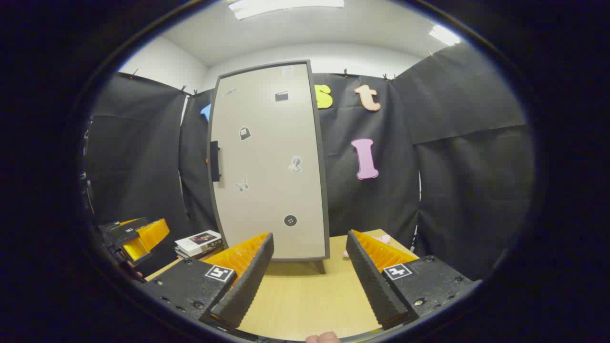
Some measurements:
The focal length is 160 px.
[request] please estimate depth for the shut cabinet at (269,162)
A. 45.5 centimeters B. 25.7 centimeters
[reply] A.
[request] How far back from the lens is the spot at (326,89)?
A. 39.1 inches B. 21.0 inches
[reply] A.
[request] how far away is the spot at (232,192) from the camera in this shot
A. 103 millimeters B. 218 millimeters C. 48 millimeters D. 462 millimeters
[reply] D.
